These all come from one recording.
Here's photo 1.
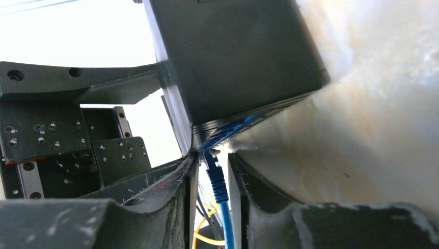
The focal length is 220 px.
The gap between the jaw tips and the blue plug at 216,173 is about 0.5in.
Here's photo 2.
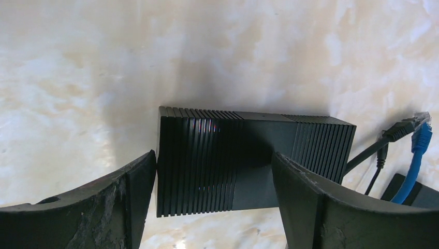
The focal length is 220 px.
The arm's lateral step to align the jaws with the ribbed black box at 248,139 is 0.9in to the right.
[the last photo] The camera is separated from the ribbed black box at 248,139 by 5.6in.
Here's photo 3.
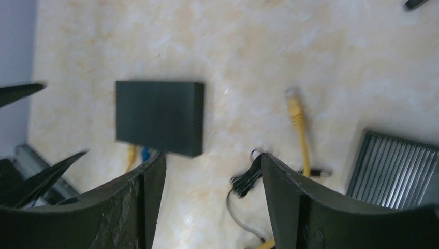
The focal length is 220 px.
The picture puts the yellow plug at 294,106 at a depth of 9.7in.
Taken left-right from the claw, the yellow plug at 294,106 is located 3.4in to the right.
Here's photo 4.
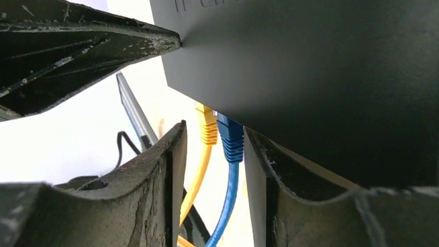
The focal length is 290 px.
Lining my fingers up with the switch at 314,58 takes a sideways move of 1.0in to the right.
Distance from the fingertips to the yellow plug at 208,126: 0.8in.
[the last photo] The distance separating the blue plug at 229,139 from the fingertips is 0.4in.
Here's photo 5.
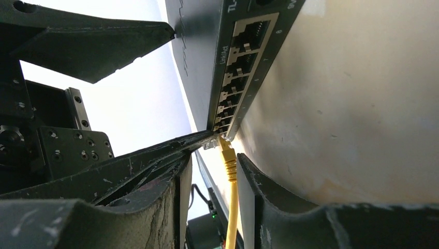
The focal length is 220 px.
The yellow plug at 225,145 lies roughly 0.4in from the fingertips.
